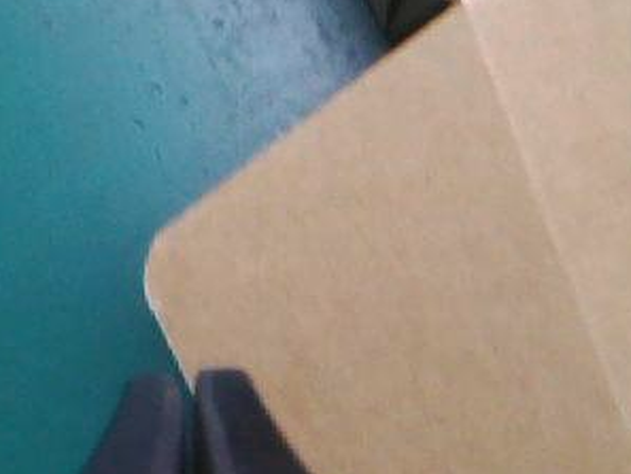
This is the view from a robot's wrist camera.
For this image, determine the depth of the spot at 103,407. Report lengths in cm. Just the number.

33.0

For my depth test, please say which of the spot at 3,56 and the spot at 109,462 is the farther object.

spot at 3,56

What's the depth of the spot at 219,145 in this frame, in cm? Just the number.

33.2

